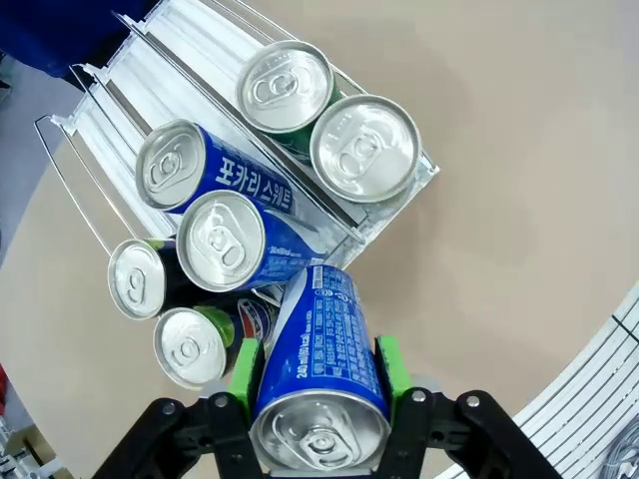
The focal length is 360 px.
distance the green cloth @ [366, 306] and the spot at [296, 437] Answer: Not visible
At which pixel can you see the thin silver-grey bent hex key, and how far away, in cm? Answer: No thin silver-grey bent hex key visible
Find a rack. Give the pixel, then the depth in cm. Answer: [191, 60], 33.1 cm
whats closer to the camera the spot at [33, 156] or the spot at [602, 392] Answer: The spot at [602, 392]
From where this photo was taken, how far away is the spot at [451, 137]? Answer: 28.9 cm
